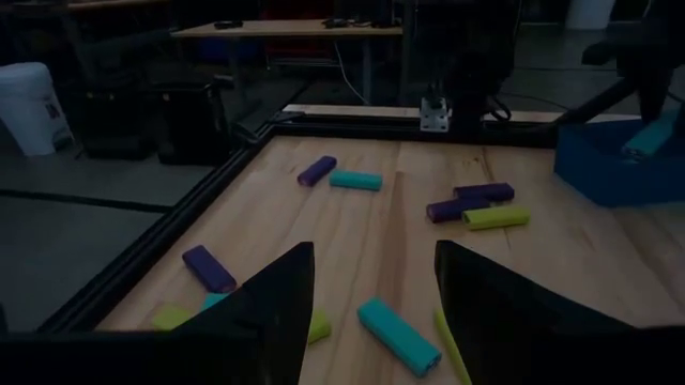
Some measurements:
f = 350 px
Question: How far does the camera sit from the spot at pixel 96,158?
a: 1.80 m
b: 2.63 m
c: 3.86 m
Answer: b

Question: How far does the camera sit from the spot at pixel 197,88?
a: 2.21 m
b: 3.44 m
Answer: a

Question: How far does the camera sit from the spot at pixel 31,39?
a: 1.72 m
b: 2.82 m
Answer: b

Question: How far does the camera sit from the spot at pixel 158,132?
a: 4.72 m
b: 2.46 m
c: 9.05 m
Answer: b

Question: How far does the camera sit from the spot at pixel 74,148?
a: 2.81 m
b: 1.71 m
Answer: a

Question: How far does the camera sit from the spot at pixel 658,19?
a: 0.09 m
b: 0.21 m
c: 0.34 m
d: 0.13 m
Answer: c

Question: Please estimate how far the spot at pixel 658,19 lies from the spot at pixel 31,39.
a: 1.21 m
b: 2.19 m
c: 0.67 m
d: 3.97 m
Answer: d

